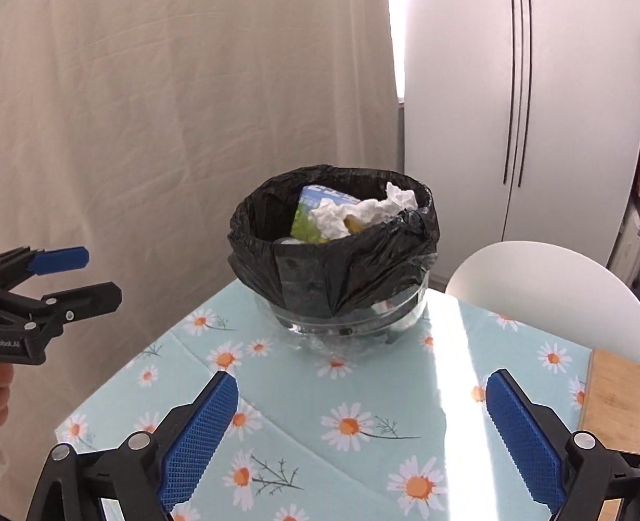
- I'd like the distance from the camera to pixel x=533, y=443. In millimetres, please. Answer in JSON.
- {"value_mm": 63}
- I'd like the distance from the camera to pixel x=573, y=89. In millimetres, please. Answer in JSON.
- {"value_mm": 738}
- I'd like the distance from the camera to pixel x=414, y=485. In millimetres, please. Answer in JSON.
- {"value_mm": 248}
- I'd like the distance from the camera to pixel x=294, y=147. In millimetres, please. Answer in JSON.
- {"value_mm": 877}
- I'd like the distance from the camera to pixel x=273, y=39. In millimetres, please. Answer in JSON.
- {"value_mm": 683}
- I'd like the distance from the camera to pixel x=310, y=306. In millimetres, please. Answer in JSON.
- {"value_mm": 312}
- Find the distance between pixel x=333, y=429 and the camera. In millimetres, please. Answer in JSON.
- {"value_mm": 319}
